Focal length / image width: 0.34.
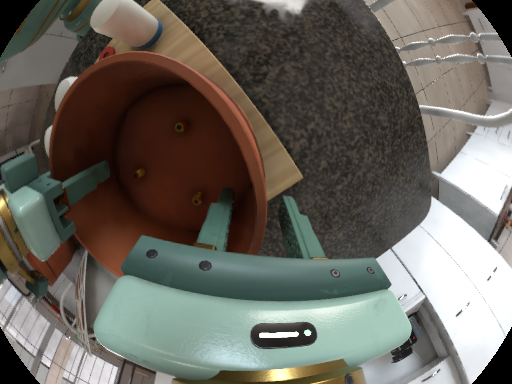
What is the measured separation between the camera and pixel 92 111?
0.10 metres

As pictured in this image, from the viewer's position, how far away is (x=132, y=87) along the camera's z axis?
122mm

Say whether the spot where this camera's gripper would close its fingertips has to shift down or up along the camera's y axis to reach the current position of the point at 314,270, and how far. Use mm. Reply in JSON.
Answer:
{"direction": "down", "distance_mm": 22}

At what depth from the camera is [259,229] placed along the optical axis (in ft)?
0.35

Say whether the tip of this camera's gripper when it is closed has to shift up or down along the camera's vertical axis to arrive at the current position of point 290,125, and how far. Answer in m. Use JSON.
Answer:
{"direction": "up", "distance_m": 0.095}

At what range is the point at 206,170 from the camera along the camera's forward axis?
204 mm

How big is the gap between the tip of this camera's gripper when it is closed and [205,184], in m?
0.09

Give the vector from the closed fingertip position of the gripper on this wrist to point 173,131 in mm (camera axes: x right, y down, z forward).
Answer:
(-98, -80, 29)

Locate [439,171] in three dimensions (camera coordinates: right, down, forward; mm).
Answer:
(1851, -207, 1044)

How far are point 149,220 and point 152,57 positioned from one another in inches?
9.08

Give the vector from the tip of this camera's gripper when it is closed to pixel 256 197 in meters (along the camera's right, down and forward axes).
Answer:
(-0.001, -0.006, -0.055)

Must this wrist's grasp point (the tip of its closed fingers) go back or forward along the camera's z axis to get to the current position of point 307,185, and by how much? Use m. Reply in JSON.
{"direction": "forward", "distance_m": 0.096}

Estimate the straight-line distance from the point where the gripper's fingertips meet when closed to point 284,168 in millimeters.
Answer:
90

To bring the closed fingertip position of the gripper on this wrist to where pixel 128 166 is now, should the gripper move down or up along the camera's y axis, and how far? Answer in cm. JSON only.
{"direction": "up", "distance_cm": 4.4}

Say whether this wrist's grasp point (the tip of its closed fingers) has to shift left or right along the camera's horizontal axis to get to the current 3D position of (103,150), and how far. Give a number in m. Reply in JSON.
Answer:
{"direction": "left", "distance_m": 0.198}

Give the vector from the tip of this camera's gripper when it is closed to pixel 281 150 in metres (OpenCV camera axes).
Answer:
(0.031, -0.061, 0.061)

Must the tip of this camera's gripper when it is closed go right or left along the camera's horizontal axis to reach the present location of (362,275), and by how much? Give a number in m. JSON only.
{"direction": "right", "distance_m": 0.045}

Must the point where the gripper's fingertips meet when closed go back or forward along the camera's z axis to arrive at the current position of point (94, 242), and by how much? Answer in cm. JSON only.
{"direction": "back", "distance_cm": 1.9}

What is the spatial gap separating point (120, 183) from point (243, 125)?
9.18 inches

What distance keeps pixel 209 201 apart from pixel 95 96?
7.18 inches
